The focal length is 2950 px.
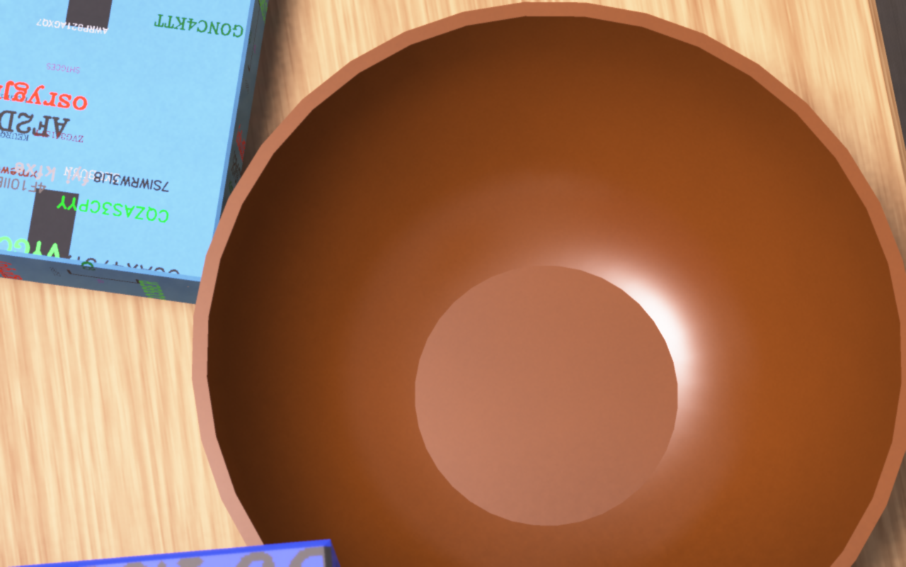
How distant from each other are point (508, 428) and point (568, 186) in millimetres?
54

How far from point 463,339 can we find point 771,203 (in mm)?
73

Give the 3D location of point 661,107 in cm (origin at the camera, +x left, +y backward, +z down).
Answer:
(-4.4, -61.9, -3.7)

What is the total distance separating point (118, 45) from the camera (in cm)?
62.6

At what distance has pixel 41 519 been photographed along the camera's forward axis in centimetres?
63.4

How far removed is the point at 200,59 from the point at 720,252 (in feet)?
0.388

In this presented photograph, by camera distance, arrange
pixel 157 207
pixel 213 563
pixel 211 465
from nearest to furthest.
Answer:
pixel 213 563, pixel 211 465, pixel 157 207

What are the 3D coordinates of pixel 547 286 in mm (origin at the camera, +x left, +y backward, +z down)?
(-20, -640, 1)

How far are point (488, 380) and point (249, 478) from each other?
6.7cm

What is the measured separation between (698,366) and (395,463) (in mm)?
68

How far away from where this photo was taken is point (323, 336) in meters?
0.627

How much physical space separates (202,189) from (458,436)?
76mm

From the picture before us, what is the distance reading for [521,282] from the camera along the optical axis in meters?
0.640

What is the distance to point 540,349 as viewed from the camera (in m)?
0.637

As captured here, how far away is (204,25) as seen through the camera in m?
0.627

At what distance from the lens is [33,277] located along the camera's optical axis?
0.638m

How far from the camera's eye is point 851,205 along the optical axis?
0.595 metres

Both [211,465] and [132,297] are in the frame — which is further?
[132,297]

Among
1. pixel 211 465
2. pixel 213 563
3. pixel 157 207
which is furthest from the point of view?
pixel 157 207

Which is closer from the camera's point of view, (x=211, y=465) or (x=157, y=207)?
(x=211, y=465)

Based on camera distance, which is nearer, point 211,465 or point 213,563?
point 213,563

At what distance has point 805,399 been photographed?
0.618 m

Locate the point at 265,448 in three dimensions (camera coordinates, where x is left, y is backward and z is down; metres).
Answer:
(0.039, -0.605, 0.034)
